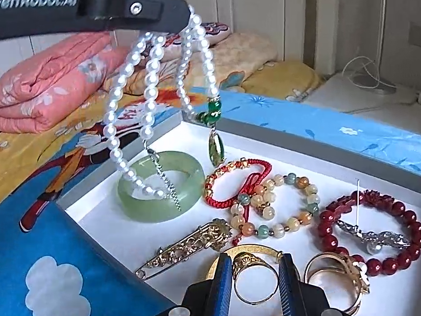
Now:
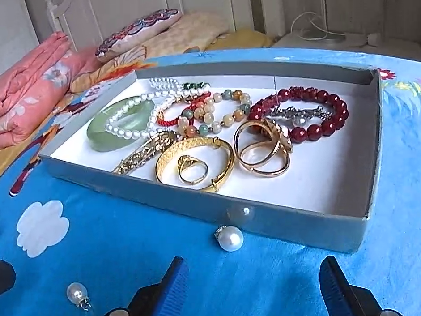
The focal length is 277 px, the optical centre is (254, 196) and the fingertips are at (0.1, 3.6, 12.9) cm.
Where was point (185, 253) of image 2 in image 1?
out of view
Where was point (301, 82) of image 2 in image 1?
[376, 185]
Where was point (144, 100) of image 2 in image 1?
[191, 162]
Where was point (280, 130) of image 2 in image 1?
[358, 270]
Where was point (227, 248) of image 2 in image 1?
out of view
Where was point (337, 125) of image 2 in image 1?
[413, 259]
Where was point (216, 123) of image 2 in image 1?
[277, 222]
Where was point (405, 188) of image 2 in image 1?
out of view
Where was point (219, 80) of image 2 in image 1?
[282, 155]
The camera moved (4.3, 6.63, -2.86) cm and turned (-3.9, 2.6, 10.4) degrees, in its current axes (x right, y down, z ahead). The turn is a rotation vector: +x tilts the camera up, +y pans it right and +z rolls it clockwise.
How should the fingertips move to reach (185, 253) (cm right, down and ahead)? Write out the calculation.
Match in image 1: out of view, so can't triangulate
Depth ≈ 15.6 cm
Right of the camera = (x - centre x) × depth / focal length = (185 - 254) × 15.6 / 277 = -3.9 cm
Down from the camera = (y - centre y) × depth / focal length = (253 - 196) × 15.6 / 277 = 3.2 cm
From the fingertips = (right, down, depth) - fingertips = (-3.9, 3.2, 15.6) - (0.1, 3.6, 12.9) = (-4.0, -0.4, 2.7) cm
Between the fingers? no
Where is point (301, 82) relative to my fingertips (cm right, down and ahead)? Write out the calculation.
Match in image 1: (376, 185)
Lens distortion: too large to triangulate
Depth ≈ 24.7 cm
Right of the camera ≈ 4.5 cm
Down from the camera ≈ -10.9 cm
From the fingertips = (right, down, depth) - fingertips = (4.5, -10.9, 24.7) - (0.1, 3.6, 12.9) = (4.4, -14.5, 11.8) cm
Between the fingers? no
